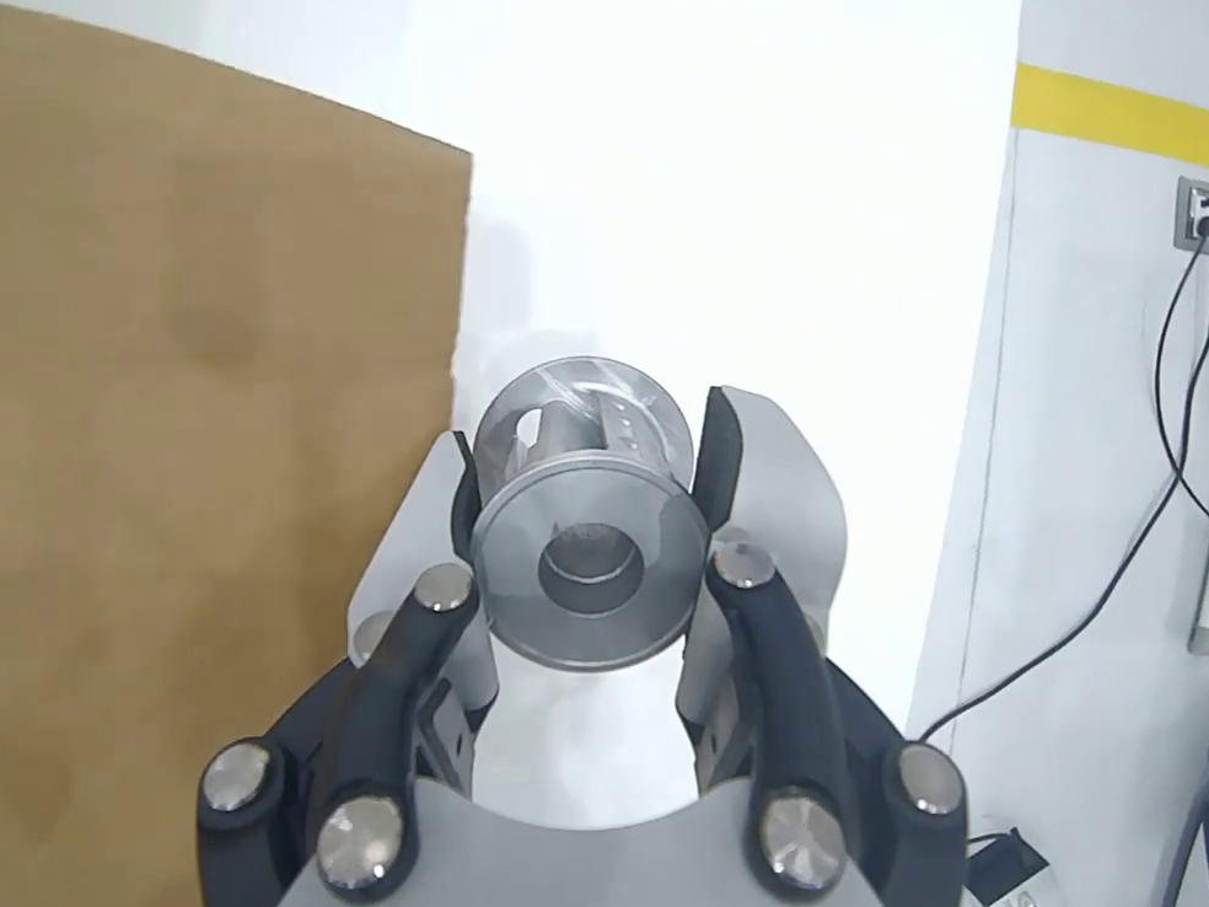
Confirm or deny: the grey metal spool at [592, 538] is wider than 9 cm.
no
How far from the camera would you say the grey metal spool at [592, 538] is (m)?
0.10 m
